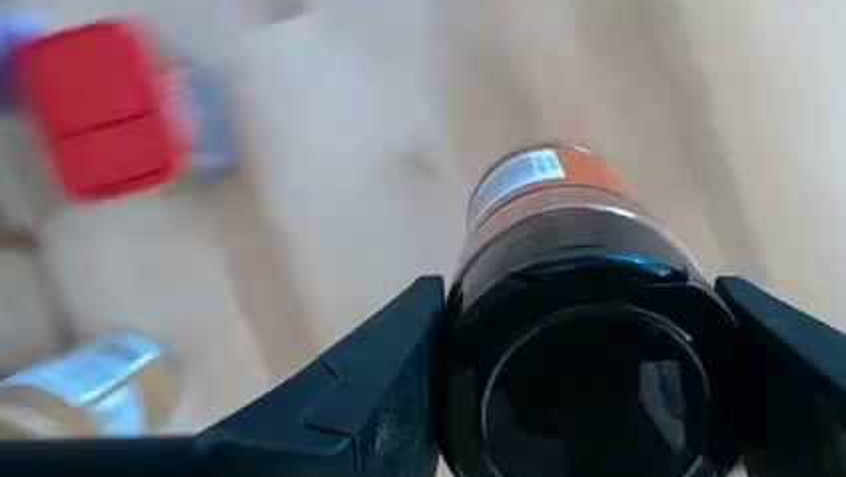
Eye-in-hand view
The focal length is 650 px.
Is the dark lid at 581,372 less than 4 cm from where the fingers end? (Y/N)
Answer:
Y
